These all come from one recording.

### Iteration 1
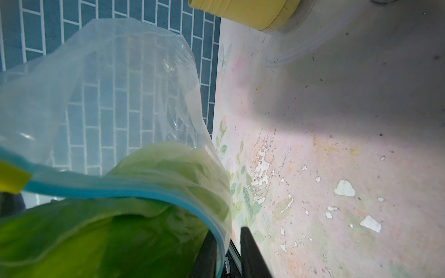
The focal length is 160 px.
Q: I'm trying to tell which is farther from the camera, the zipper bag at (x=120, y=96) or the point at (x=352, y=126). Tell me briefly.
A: The zipper bag at (x=120, y=96) is the farther one.
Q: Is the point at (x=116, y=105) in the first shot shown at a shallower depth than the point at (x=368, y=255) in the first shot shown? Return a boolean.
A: false
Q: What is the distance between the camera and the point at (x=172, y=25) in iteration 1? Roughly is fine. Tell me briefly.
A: 0.55m, roughly.

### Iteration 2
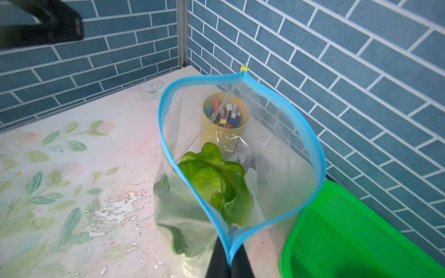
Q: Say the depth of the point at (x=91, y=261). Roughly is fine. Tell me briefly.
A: Approximately 0.30m.
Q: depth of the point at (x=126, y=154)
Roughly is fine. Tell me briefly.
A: Approximately 0.43m.
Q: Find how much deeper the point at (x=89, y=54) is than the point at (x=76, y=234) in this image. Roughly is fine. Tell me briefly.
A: The gap is 0.15m.
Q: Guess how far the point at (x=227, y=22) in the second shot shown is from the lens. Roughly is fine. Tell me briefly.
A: About 0.51m from the camera.
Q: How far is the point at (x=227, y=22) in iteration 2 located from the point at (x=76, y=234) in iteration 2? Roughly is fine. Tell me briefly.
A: approx 0.65m
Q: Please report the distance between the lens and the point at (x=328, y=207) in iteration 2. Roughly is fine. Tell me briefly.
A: Estimated at 0.42m.
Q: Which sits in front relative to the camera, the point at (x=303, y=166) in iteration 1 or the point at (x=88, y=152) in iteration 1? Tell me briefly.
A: The point at (x=303, y=166) in iteration 1 is nearer.
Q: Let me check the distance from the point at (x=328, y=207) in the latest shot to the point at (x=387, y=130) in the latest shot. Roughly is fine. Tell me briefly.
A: My estimate is 0.22m.
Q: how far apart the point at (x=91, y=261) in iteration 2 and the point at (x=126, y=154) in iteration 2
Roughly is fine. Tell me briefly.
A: Just about 0.23m.
